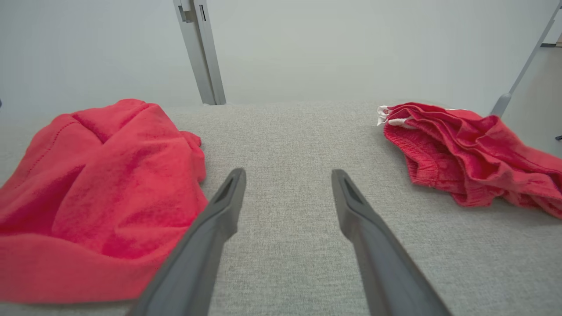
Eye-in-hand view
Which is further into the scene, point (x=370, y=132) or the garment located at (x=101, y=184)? Ranking point (x=370, y=132) and the garment located at (x=101, y=184) by depth, the farther comes out as point (x=370, y=132).
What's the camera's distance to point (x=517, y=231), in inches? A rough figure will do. Relative to the camera, point (x=517, y=231) sits at a depth of 7 in.
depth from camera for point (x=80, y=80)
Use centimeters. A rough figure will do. The z-distance from the camera to point (x=80, y=80) is 62 cm.
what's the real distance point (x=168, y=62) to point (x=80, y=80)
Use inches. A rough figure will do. Point (x=168, y=62) and point (x=80, y=80) are 11 in apart.
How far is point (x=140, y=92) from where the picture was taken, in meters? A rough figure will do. In this image, the depth of point (x=140, y=92) is roughly 0.66 m.
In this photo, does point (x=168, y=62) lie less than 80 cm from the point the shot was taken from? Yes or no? Yes
